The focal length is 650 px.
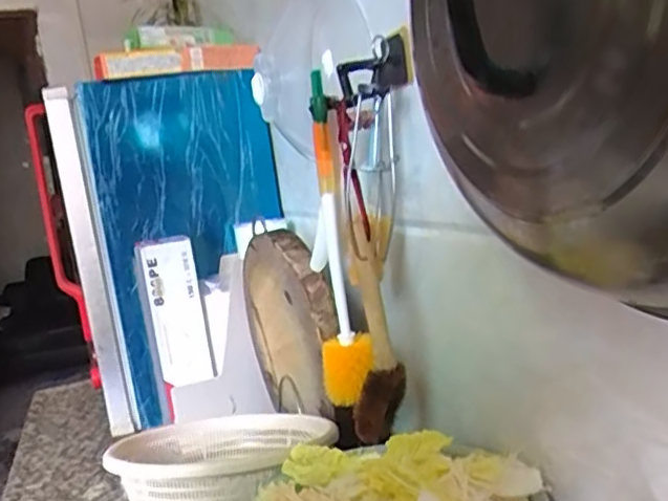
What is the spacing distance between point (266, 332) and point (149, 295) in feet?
0.680

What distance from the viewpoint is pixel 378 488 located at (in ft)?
1.754

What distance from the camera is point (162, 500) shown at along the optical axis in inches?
25.70

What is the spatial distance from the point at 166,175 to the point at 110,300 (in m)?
0.235

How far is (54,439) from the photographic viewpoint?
120.7 cm

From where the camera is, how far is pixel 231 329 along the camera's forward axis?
1.124 meters

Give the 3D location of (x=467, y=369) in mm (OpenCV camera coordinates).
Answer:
(146, 130, 708)

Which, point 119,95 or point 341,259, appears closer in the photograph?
point 341,259

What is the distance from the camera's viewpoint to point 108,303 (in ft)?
3.608

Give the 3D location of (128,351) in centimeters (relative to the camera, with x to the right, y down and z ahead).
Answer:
(-35.8, 17.6, 112.7)

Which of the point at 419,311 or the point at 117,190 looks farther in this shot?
the point at 117,190

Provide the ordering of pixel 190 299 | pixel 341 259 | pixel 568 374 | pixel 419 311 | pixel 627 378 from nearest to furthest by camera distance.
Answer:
pixel 627 378, pixel 568 374, pixel 341 259, pixel 419 311, pixel 190 299

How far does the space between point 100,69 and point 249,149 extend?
279 mm

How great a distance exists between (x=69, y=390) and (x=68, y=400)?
5.8cm

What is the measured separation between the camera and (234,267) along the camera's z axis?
1.142 metres

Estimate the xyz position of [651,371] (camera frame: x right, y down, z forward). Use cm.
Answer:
(22.1, 8.4, 45.1)

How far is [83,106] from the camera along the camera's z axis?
3.528ft

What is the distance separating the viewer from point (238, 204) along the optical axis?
1183 millimetres

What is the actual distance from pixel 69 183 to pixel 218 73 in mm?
321

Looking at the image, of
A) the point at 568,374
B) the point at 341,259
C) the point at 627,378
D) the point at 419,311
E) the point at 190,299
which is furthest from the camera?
the point at 190,299

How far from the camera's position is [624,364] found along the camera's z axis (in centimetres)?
47.8

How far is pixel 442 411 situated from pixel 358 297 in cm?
18.2
